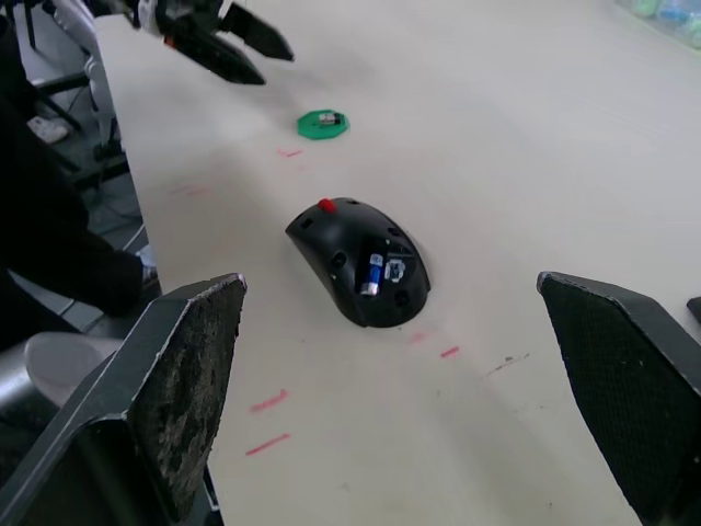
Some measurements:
From where this photo was taken, how far away is the surface at (397,283)? Answer: 24.0 centimeters
Tell me the distance from the viewpoint to the surface at (369,183). Answer: 33.5 centimeters
Could you work out the distance between the surface at (170,344) and the surface at (369,183)? Answer: 28.3 centimeters
How far back from the lens is the surface at (170,344)? Answer: 6.5 centimeters
Tell me which of the surface at (458,299) and the surface at (358,490) is more distant from the lens. Answer: the surface at (458,299)
How far is the surface at (402,429) from where the picture was taken? Answer: 20.3 centimeters
So how far away from us is the surface at (169,271) in this picture? Answer: 28.7 centimeters
Estimate the distance that separates the surface at (358,490) and the surface at (169,271). Answer: 18.5 centimeters
